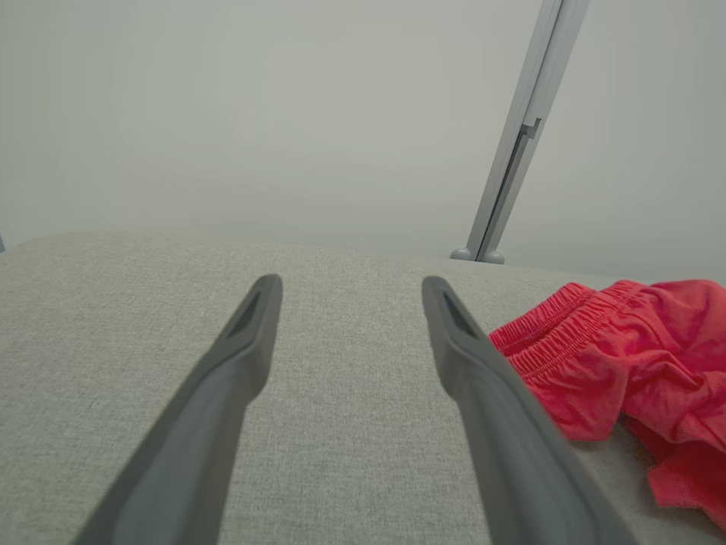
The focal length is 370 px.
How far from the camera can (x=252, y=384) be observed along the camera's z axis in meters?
0.080

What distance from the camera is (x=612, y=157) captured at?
25.53 inches

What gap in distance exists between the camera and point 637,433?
9.01 inches

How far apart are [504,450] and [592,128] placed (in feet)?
2.400

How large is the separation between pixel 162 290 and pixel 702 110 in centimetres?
86.3

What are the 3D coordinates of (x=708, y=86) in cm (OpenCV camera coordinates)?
(58.2, -31.2, 57.9)

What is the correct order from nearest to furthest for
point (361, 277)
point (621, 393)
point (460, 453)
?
point (621, 393) → point (460, 453) → point (361, 277)

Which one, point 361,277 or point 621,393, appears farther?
point 361,277

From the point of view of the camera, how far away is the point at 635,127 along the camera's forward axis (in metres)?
0.619

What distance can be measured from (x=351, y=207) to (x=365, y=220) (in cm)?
4.0

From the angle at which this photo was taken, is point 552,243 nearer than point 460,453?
No

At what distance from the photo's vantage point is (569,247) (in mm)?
751

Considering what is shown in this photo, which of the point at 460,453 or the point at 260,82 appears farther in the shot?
the point at 260,82

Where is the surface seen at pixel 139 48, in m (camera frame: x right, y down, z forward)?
(-0.359, -0.359, 0.566)

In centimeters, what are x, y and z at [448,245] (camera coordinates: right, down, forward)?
(17.4, -5.5, 75.2)

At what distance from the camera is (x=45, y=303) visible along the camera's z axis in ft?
0.953

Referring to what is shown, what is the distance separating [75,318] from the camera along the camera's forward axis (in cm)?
27.9

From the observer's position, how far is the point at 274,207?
711 mm

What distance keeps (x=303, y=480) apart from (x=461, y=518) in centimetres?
8.4

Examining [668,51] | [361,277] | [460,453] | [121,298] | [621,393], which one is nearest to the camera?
[621,393]

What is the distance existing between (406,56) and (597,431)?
568mm

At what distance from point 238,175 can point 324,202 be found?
167 millimetres

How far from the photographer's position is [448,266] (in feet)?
1.401
